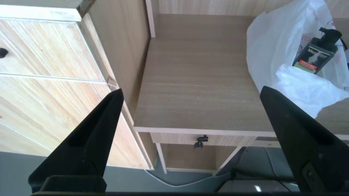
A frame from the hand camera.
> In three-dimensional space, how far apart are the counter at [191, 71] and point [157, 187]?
73.4cm
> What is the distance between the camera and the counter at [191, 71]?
51.0cm
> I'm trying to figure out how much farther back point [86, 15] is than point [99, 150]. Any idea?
15.7cm
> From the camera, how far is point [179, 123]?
41.9cm
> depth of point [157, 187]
97.6cm
